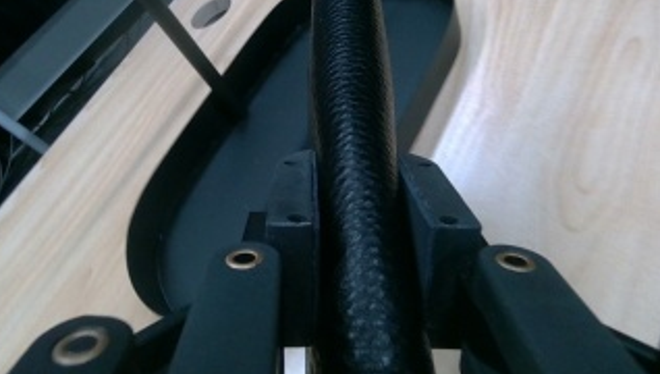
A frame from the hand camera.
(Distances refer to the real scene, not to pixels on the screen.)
[INFO] the point at <245, 119> distance from the point at <544, 75>: 0.207 metres
[INFO] estimated 3D distance, the point at <218, 372> to the point at <461, 17>: 0.319 metres
[INFO] range the point at <634, 123> to the point at <162, 262>: 0.284 metres
[INFO] the point at <461, 17> depth (from camera): 0.318 metres
[INFO] closest between the point at <343, 277> and the point at <245, 119>: the point at <343, 277>
